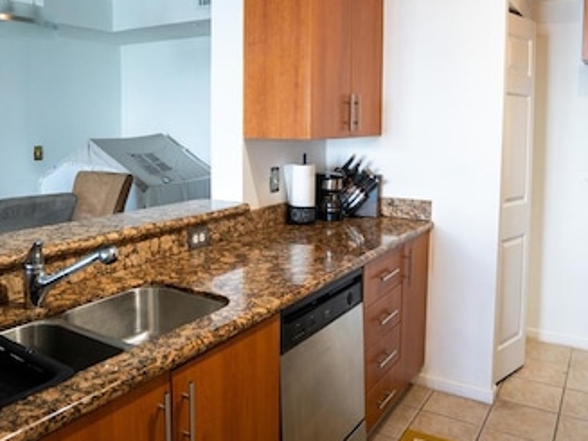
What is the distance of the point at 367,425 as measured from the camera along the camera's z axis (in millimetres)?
2270

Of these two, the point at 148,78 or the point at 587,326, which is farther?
the point at 148,78

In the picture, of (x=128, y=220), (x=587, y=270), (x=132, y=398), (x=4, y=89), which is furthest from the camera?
(x=4, y=89)

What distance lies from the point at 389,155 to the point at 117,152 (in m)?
2.25

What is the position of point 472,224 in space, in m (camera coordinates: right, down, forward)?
(0.89, 0.01, 2.68)

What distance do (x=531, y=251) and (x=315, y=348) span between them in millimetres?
2123

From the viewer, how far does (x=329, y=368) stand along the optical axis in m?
1.91

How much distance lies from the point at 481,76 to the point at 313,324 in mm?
1519

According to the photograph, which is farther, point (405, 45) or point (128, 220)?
point (405, 45)

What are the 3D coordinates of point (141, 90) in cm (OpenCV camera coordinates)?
(-150, -128, 507)

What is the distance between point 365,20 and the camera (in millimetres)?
2542

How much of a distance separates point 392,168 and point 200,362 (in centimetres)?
182

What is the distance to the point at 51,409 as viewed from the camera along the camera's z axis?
974 mm

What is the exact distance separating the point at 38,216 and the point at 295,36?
1.83m

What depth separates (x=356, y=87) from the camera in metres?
2.53

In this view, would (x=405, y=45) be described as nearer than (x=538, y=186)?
Yes

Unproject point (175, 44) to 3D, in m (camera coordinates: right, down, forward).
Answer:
(-1.11, -1.65, 4.78)

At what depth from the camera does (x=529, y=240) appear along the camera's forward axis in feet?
10.4

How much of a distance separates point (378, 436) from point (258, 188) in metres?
1.23

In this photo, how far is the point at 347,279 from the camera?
6.57 ft

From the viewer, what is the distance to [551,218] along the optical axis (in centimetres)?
330

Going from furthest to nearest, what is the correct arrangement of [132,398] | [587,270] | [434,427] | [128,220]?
[587,270], [434,427], [128,220], [132,398]

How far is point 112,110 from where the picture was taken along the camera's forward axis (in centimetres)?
513
